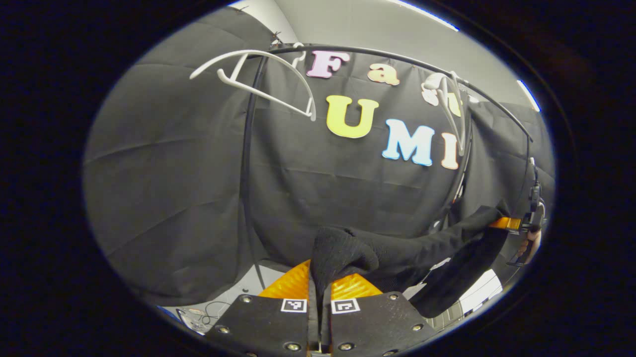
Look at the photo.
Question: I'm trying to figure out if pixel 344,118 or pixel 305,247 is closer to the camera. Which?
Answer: pixel 344,118

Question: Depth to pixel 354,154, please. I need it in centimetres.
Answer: about 89.2 centimeters

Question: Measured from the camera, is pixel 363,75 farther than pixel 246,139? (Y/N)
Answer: Y

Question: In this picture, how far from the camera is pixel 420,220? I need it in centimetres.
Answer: about 90.3 centimeters

